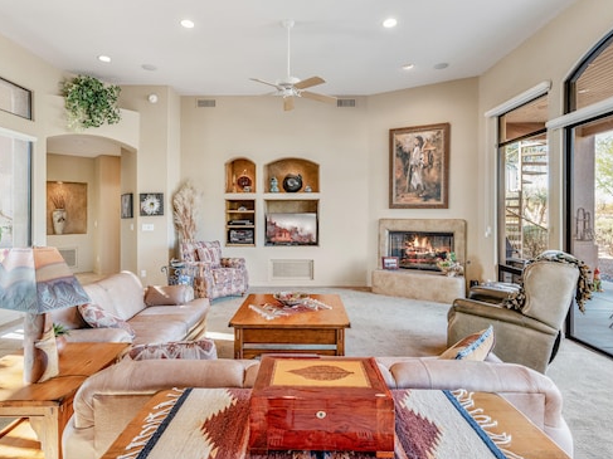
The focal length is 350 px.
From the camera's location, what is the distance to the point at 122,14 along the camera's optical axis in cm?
367

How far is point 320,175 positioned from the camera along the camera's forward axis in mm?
6519

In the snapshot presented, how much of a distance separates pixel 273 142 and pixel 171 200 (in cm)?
212

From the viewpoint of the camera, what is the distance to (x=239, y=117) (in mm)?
6437

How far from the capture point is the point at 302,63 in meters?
5.04

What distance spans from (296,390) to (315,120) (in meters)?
6.03

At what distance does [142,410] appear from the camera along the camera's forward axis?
3.64ft

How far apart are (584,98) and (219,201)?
17.8 ft

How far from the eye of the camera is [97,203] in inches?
319

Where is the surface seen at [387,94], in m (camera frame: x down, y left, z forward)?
(-2.44, -1.44, 6.27)

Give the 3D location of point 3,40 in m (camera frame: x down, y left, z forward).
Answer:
(-2.32, 3.72, 4.08)

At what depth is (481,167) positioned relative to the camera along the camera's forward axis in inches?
220

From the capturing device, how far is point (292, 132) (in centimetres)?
649

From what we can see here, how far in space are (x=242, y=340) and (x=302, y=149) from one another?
4.34 metres

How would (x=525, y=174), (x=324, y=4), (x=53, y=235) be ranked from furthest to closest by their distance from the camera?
(x=53, y=235) → (x=525, y=174) → (x=324, y=4)

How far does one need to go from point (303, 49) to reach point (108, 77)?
10.6ft

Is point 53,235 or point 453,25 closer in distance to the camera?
point 453,25

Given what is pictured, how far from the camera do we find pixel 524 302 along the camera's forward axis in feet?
9.44

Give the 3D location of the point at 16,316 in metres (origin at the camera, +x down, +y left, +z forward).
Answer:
(1.13, 3.81, 4.53)

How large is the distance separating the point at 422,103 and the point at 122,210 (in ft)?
18.5

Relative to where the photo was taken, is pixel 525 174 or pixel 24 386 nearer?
pixel 24 386

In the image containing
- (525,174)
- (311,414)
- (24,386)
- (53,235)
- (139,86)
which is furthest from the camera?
(53,235)
